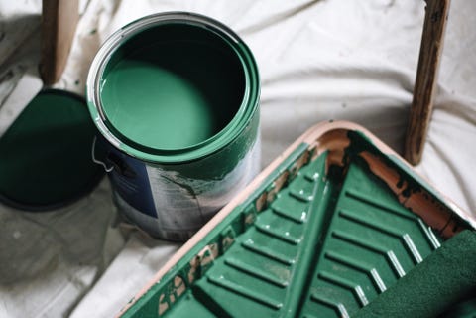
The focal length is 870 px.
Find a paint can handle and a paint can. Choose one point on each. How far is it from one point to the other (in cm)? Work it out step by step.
Paint can handle: at (96, 160), depth ≈ 92.1 cm
Paint can: at (175, 119), depth ≈ 88.2 cm
Offset across the image ≈ 9.5 cm
Depth offset = 92.1 - 88.2 = 3.9 cm
Straight-line distance = √(offset across the image² + depth offset²) = √(9.5² + 3.9²) = 10.3 cm
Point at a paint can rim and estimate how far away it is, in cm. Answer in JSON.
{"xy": [185, 151], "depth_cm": 84.4}
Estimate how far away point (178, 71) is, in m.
0.906
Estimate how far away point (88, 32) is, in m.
1.086
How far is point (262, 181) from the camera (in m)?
0.938
